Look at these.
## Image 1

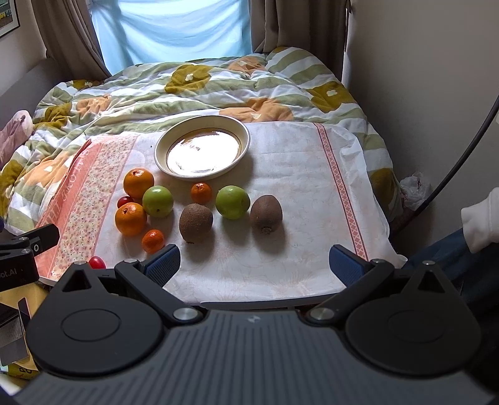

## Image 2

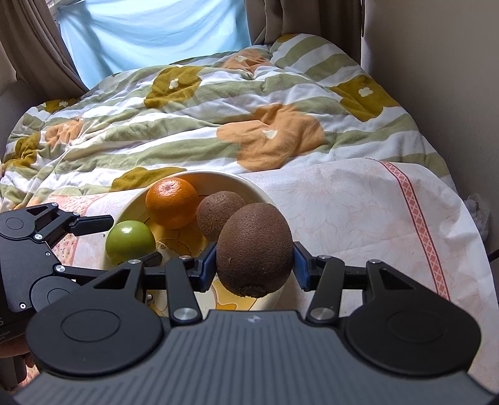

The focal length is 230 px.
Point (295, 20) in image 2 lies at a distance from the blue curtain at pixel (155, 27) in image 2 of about 81.2 centimeters.
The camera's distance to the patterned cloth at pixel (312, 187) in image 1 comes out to 42.2 centimeters.
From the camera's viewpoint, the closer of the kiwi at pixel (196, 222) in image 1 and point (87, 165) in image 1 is the kiwi at pixel (196, 222) in image 1.
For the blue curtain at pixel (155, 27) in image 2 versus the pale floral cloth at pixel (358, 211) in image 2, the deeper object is the blue curtain.
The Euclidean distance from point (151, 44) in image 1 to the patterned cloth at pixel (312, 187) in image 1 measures 165.9 centimeters.
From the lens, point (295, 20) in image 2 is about 85.0 centimeters away.
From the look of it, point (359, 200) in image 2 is 25.9 centimeters from the camera.
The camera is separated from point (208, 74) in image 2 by 75.3 centimeters.
